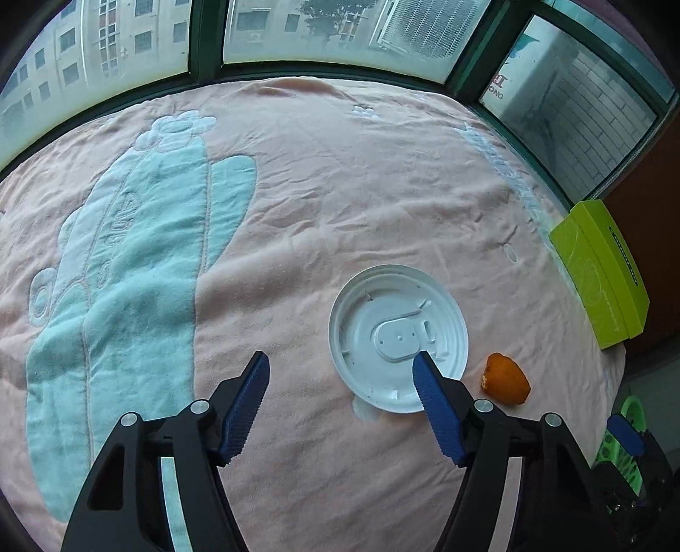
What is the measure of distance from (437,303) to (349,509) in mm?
153

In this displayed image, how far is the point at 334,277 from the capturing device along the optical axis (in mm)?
180

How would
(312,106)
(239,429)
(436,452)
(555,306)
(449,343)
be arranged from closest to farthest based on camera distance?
(239,429)
(436,452)
(449,343)
(555,306)
(312,106)

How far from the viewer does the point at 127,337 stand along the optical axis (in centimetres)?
12.5

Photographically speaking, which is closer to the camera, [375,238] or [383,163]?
[375,238]

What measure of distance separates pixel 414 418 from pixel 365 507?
0.221ft

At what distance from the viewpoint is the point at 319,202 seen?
209mm

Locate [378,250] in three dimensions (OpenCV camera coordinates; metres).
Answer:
(0.030, -0.030, 0.201)

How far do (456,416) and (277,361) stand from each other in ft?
0.351

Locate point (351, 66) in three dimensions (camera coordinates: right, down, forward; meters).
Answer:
(0.024, -0.454, 0.390)

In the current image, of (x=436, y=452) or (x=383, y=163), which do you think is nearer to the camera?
(x=436, y=452)

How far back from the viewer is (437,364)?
166 millimetres

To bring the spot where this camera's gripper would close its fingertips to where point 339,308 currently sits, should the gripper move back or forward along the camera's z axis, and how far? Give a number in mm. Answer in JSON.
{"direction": "forward", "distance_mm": 35}

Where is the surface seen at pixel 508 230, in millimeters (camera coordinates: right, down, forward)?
(210, -73, 271)

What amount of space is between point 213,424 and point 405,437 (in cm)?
12.4

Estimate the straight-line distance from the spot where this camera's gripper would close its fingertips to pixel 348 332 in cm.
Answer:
3.7

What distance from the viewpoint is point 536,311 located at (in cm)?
22.3

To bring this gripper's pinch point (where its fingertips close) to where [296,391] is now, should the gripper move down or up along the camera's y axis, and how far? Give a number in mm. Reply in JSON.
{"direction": "down", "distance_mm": 24}

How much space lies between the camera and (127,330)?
12.6cm

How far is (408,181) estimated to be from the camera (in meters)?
0.254

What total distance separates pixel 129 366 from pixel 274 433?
100mm

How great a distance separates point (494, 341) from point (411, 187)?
0.561 ft

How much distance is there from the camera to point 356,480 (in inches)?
4.91

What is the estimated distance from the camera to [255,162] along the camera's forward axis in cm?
21.6

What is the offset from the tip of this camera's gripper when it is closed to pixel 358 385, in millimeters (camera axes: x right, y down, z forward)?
(11, 22, 17)

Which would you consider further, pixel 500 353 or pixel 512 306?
pixel 512 306

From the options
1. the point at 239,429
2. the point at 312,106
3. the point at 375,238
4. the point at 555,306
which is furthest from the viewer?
the point at 312,106
